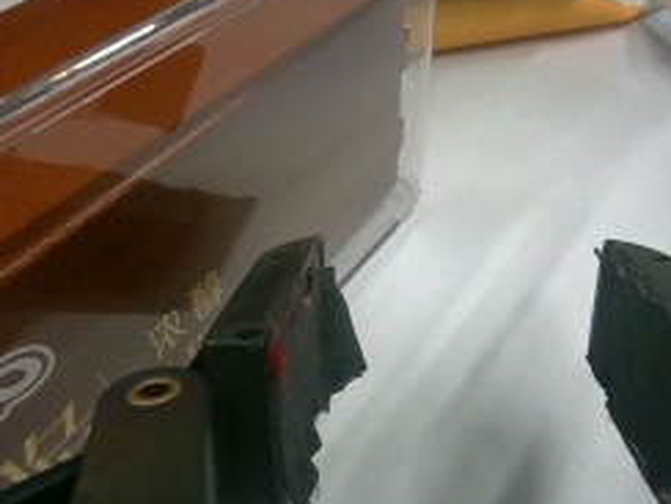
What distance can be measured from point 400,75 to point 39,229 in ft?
0.260

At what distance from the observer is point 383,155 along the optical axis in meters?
0.136

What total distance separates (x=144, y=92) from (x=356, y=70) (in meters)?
0.041

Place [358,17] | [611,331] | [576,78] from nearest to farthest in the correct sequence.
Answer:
[611,331]
[358,17]
[576,78]

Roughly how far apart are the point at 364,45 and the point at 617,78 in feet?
0.401

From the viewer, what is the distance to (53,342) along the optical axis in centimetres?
8.0

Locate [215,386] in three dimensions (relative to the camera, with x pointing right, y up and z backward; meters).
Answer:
(-0.012, -0.014, -0.065)

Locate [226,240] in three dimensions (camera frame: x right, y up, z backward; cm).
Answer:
(-1.7, 0.2, -10.1)

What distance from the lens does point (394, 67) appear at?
0.124m

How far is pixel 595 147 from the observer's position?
0.170m

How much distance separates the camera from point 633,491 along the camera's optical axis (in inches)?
4.21

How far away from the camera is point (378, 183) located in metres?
0.140

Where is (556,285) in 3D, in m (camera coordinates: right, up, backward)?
(0.054, -0.008, -0.140)

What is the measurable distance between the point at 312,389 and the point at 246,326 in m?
0.017

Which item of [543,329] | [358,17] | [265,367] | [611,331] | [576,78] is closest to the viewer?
[265,367]

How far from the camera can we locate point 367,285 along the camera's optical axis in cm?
14.3

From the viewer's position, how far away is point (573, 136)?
0.570ft

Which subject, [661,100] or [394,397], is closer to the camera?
[394,397]

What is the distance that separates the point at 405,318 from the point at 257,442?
0.250 feet

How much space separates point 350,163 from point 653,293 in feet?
0.223

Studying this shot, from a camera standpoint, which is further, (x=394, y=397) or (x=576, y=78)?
(x=576, y=78)

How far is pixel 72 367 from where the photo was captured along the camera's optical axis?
0.275 ft

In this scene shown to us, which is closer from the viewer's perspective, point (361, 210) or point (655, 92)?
point (361, 210)
